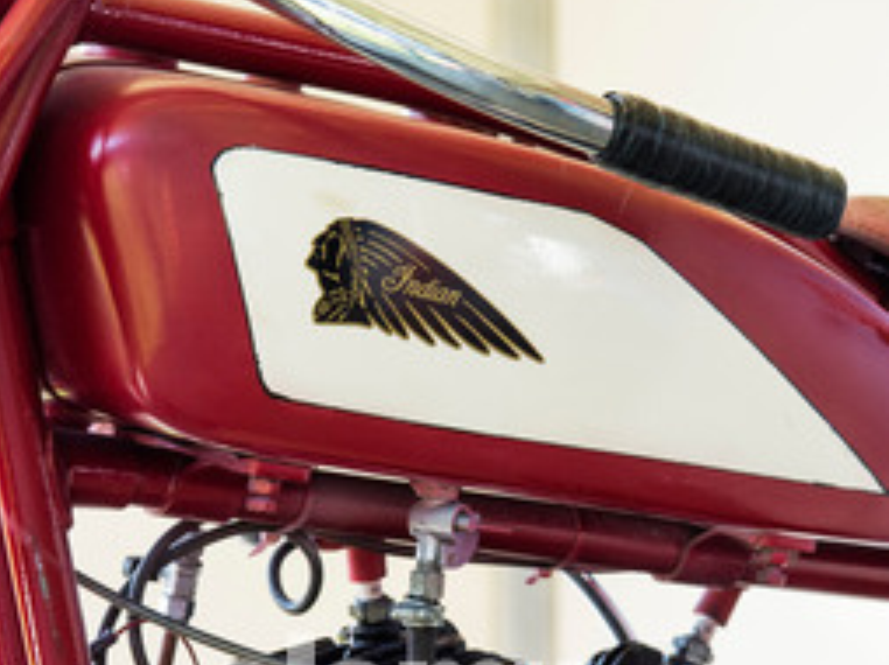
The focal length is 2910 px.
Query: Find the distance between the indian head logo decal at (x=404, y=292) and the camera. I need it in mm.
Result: 1388
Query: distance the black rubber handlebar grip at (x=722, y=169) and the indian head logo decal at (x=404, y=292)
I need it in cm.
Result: 16.0
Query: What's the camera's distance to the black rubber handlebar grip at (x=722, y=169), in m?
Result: 1.351
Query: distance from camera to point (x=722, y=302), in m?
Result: 1.503
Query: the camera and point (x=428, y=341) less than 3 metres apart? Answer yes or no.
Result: Yes
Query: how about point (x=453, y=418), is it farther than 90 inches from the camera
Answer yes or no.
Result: No
